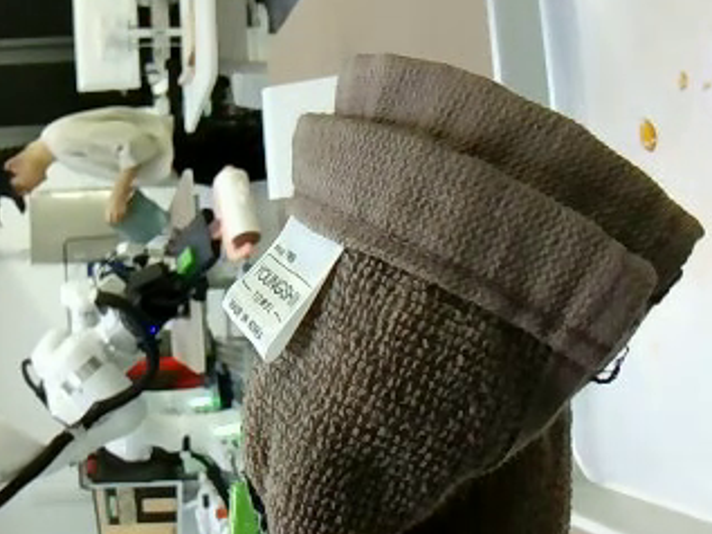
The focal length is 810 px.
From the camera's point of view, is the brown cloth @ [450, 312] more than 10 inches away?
no

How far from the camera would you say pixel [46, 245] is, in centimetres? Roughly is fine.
Close to 555 centimetres.

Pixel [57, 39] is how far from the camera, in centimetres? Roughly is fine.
Roughly 560 centimetres from the viewpoint.

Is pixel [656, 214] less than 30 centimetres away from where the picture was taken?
yes

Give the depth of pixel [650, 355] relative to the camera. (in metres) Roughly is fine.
Depth: 0.37 metres.

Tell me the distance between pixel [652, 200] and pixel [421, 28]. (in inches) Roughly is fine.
About 21 inches.

